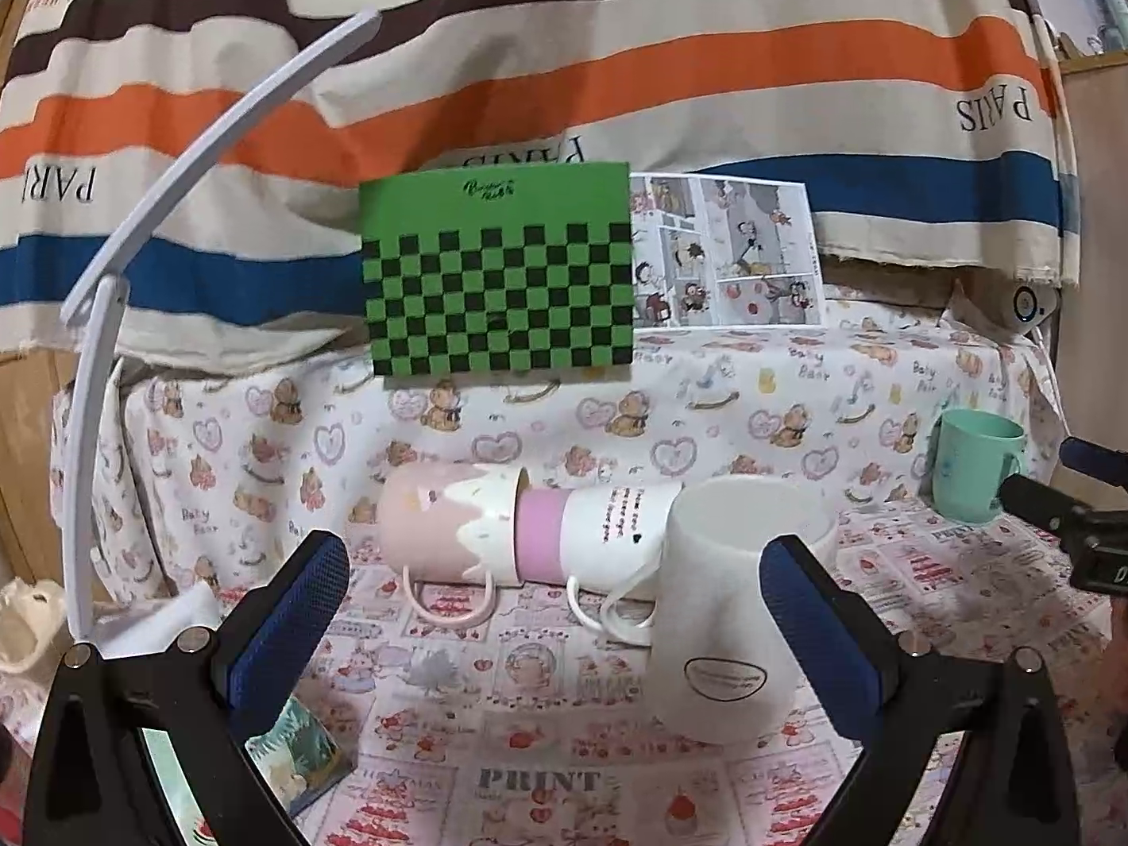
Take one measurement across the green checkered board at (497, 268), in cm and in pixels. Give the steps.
Actual size ≈ 12.7 cm
Edge pixels: (492, 167), (502, 370)
Size in the image = √((502 − 492)² + (370 − 167)²) = 203 px
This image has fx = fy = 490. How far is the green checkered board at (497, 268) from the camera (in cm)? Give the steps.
Depth = focal length × actual size / size in the image = 490 × 12.7 / 203 = 30.7 cm
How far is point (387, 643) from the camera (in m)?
0.25
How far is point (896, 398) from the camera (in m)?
0.34
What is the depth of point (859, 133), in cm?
34.9
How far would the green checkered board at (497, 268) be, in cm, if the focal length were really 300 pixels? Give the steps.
Depth = focal length × actual size / size in the image = 300 × 12.7 / 203 = 18.8 cm
